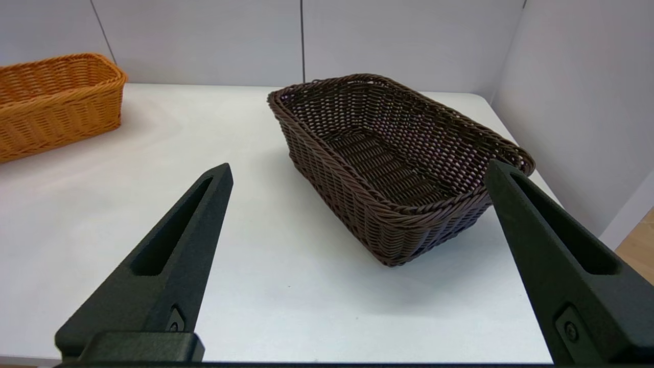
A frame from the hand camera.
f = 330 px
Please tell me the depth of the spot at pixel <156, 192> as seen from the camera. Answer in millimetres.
419 millimetres
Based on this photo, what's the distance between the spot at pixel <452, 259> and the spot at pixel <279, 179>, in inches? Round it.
9 inches
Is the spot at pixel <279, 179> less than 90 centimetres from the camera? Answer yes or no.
yes
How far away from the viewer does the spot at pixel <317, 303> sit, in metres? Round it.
0.30 metres
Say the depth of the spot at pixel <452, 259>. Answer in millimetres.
333 millimetres
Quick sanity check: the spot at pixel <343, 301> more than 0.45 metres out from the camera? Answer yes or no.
no
